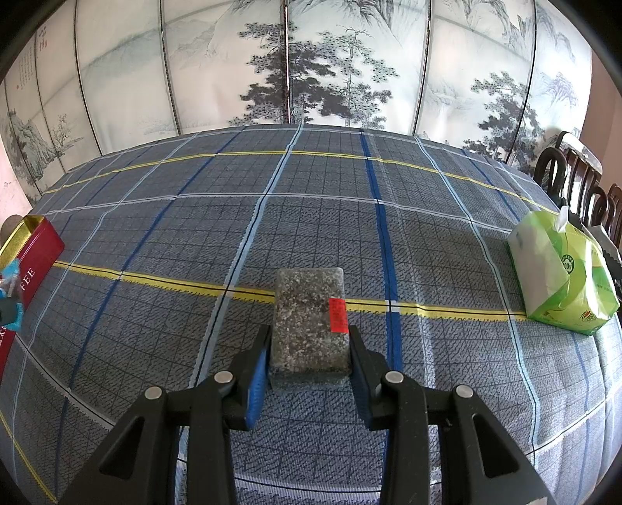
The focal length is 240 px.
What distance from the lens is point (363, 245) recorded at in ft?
0.571

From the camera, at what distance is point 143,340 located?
122 millimetres

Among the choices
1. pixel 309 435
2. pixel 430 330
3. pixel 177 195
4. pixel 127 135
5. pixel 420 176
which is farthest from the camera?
pixel 127 135

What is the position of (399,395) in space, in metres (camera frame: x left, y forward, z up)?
(-0.030, 0.065, -0.041)

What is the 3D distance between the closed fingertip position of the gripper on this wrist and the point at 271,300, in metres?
0.032

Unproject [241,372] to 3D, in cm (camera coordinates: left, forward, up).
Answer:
(2.3, 7.9, -3.7)

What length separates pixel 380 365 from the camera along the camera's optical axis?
8.3cm

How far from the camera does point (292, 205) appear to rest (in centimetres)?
20.6

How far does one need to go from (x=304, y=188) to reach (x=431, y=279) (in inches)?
5.67

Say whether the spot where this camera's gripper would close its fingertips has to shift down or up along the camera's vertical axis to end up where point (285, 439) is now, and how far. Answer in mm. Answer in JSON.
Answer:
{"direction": "down", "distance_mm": 45}

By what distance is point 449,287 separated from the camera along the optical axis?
0.148 meters

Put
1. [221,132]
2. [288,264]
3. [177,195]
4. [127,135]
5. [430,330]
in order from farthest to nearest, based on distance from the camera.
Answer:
[127,135] > [221,132] > [177,195] > [288,264] > [430,330]

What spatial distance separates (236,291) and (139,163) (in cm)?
36.0

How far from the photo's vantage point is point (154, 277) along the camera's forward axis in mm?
154

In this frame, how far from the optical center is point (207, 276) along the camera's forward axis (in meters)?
0.155

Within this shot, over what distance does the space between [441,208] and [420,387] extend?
201mm

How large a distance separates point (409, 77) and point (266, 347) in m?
0.959

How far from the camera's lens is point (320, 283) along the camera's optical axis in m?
0.119

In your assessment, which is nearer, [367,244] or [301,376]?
[301,376]

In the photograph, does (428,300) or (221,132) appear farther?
(221,132)

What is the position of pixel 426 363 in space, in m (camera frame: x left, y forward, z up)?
(-0.068, 0.115, -0.053)

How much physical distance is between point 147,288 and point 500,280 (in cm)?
28.0

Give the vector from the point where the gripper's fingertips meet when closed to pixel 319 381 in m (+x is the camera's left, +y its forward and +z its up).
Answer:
(-0.005, -0.032, -0.013)

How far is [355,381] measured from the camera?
0.086 m

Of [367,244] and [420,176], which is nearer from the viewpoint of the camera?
[367,244]

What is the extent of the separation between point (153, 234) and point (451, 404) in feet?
0.788

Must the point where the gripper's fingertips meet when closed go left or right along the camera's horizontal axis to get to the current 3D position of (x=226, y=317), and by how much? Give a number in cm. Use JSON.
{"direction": "left", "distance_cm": 4.9}
